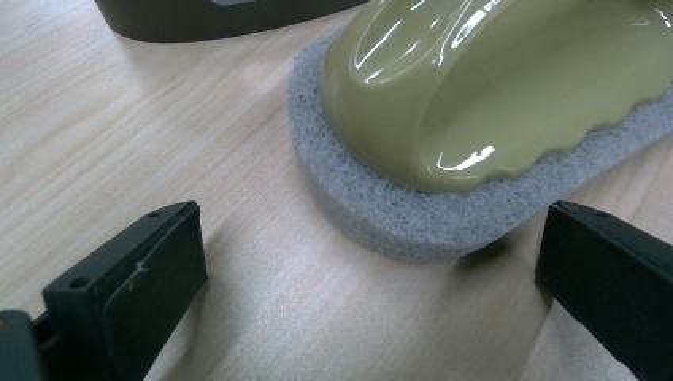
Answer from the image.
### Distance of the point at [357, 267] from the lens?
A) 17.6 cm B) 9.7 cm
B)

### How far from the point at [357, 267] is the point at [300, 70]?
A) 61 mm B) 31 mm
A)

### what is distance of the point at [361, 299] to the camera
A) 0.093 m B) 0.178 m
A)

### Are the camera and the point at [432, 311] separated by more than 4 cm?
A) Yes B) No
A)

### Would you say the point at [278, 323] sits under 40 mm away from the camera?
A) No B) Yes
A)

